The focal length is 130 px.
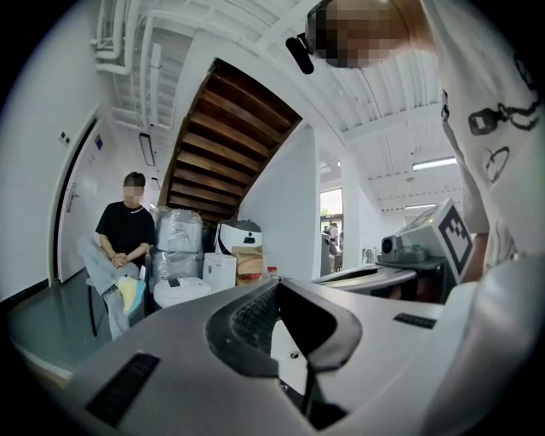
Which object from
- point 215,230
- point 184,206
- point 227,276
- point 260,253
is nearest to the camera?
point 227,276

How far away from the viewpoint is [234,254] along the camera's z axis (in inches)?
48.53

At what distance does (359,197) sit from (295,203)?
3.615 feet

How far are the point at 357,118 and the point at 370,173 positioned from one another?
170.0cm

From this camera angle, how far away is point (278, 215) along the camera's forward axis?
1.669 metres

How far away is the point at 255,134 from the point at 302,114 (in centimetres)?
67.6

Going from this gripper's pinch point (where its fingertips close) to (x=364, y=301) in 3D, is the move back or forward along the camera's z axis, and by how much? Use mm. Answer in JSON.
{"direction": "back", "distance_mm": 51}

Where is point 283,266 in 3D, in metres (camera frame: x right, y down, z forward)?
(0.099, 0.555, 1.465)

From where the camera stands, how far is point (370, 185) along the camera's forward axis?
302.7 cm

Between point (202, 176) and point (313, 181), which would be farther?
point (202, 176)

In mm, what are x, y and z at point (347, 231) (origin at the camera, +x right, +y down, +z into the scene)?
(1077, 187, 1809)

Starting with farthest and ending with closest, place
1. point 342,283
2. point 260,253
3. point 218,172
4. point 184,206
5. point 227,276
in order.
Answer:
point 184,206, point 218,172, point 260,253, point 227,276, point 342,283

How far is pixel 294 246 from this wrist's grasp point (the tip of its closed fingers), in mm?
1366

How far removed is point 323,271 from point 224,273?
137.6 centimetres

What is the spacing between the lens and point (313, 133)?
1500mm

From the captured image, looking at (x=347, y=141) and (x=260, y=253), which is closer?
(x=260, y=253)

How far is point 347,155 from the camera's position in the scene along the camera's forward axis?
6.203ft

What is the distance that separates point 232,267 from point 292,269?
0.657m

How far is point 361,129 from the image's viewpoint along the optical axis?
4.856 ft

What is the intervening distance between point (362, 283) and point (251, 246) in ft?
4.945

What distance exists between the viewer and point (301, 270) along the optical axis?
4.335 feet

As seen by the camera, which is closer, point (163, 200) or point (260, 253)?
point (260, 253)

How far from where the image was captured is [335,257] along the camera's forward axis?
2168mm

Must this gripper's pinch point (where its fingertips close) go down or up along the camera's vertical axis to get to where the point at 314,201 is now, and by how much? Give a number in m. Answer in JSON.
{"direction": "up", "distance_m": 0.243}

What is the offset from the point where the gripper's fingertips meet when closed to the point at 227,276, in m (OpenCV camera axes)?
(-0.420, 0.445, 0.920)

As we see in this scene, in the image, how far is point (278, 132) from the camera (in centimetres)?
167.0

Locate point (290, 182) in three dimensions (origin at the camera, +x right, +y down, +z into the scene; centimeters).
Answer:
(19.6, -46.6, 162.7)
